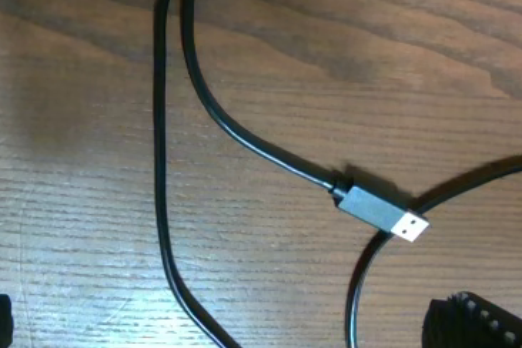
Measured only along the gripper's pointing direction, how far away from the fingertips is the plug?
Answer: Approximately 9.5 cm.
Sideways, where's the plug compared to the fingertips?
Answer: 7.2 cm right, more or less.
